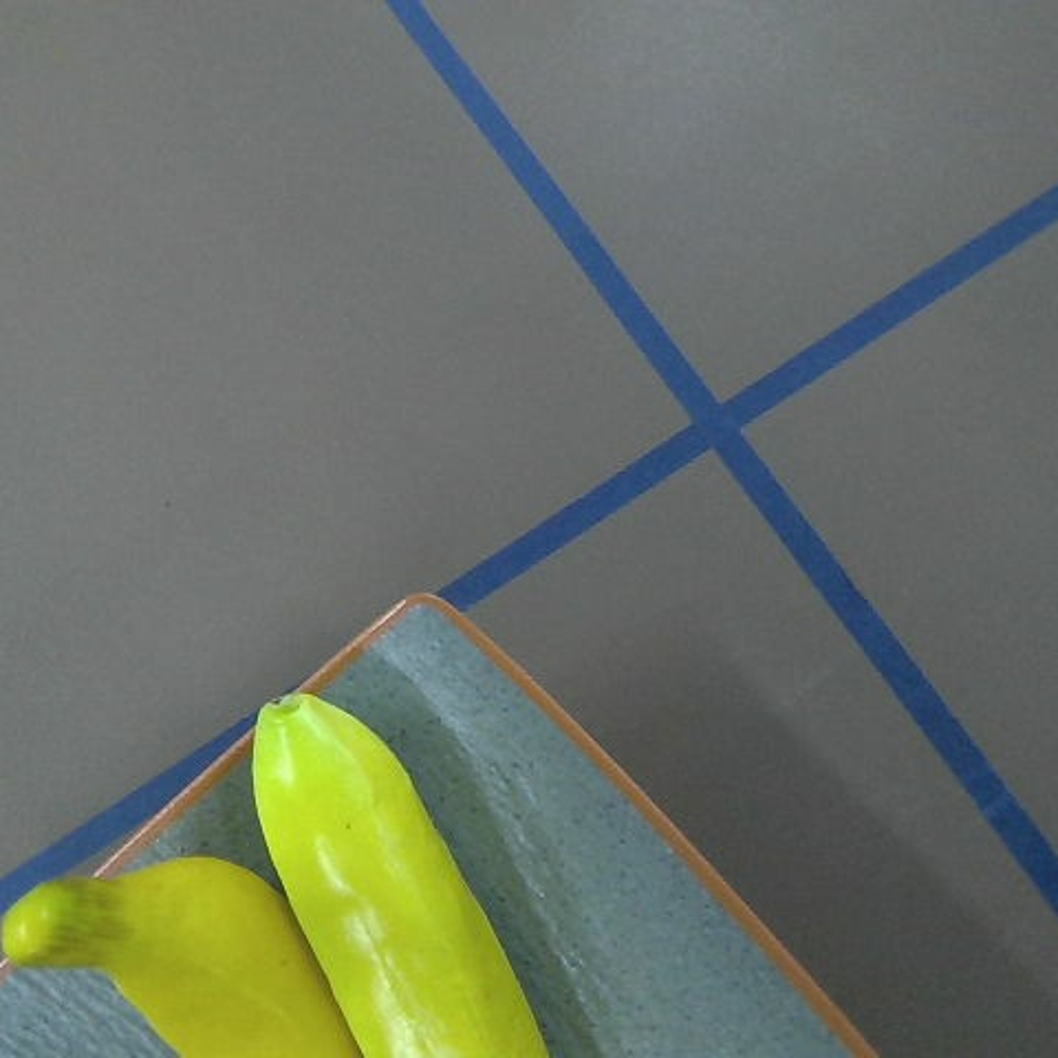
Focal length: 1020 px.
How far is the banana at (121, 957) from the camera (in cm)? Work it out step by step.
Physical size ≈ 6.1 cm
Edge pixels: (9, 957), (314, 957)
Apparent size = 314 - 9 = 305 px
Distance = focal length × physical size / apparent size = 1020 × 6.1 / 305 = 20.4 cm
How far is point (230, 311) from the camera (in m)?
0.36
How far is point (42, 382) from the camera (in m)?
0.37
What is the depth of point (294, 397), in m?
0.35
